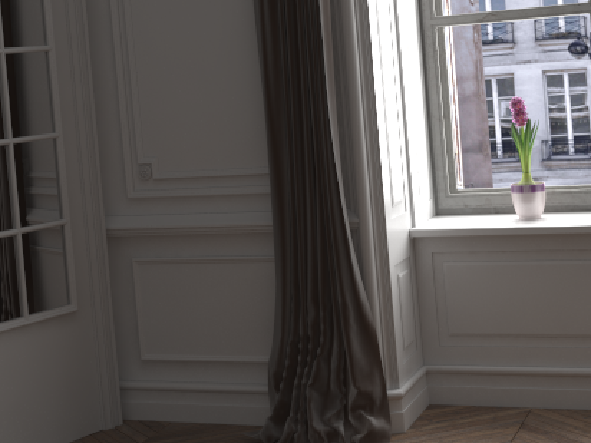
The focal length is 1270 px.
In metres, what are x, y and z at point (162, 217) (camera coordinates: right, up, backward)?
(-0.52, 0.02, -4.96)

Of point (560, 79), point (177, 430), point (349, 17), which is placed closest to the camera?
point (349, 17)

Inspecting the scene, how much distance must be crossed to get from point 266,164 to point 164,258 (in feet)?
1.88

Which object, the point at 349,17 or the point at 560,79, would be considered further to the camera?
the point at 560,79

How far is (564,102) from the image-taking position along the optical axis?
25.8 ft

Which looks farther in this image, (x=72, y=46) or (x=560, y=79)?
(x=560, y=79)

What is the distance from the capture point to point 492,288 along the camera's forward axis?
4938mm

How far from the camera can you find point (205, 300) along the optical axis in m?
4.96

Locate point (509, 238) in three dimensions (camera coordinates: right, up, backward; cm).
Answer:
(80, -6, -489)

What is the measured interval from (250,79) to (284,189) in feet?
1.48

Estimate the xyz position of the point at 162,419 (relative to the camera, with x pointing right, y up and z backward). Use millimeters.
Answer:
(-527, -779, -5074)

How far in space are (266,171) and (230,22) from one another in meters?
0.58

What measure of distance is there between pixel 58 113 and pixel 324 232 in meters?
1.11

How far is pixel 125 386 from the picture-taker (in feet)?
16.7

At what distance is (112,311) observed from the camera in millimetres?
5010

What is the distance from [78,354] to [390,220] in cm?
130

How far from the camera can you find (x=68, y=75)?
4.82 m

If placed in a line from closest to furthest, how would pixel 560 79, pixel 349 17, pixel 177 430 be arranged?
pixel 349 17
pixel 177 430
pixel 560 79

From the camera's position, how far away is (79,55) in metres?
4.84

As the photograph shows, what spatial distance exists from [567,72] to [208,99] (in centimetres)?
361

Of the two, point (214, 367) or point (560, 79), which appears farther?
point (560, 79)

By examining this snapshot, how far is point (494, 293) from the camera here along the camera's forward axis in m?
4.94

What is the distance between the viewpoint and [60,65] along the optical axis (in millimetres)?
4790
